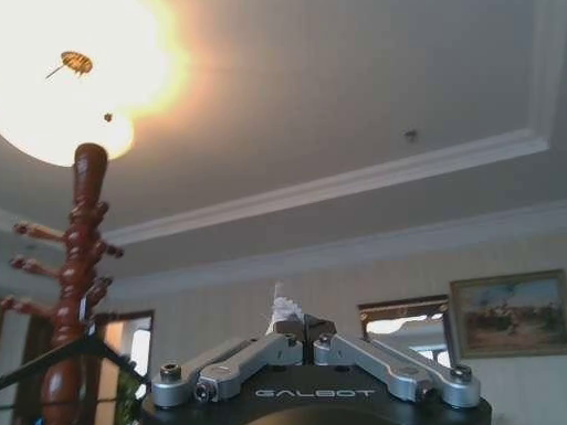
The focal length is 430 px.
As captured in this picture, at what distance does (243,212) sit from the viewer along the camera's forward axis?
3.433 metres

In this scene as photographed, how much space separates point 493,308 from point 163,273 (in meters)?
3.348

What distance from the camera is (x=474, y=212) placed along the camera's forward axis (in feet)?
11.384

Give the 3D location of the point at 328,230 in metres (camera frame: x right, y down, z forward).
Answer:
(0.393, 0.156, 3.746)

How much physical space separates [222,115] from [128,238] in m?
1.967

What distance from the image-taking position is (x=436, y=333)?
338.4 centimetres

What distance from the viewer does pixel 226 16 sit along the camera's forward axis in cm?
180.1

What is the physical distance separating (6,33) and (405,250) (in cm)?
314.9

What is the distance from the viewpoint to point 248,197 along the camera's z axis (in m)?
3.389

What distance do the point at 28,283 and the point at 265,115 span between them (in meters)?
3.419

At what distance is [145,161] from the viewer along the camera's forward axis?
2858 millimetres

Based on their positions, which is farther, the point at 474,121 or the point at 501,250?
the point at 501,250

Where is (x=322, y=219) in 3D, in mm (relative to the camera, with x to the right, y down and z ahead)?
(314, 56, 3506)

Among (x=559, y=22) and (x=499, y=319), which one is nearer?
(x=559, y=22)

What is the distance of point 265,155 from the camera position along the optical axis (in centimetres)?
282.8

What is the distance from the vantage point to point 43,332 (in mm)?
4425

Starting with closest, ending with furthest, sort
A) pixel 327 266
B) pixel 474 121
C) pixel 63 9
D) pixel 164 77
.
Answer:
pixel 63 9
pixel 164 77
pixel 474 121
pixel 327 266

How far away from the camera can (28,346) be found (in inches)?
168.17

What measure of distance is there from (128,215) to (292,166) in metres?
1.583

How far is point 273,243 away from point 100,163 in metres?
2.936

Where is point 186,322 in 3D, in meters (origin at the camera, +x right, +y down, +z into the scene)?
(-1.026, 1.172, 4.529)

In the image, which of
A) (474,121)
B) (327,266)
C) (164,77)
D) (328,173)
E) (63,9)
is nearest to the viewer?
(63,9)

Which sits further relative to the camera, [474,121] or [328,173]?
[328,173]
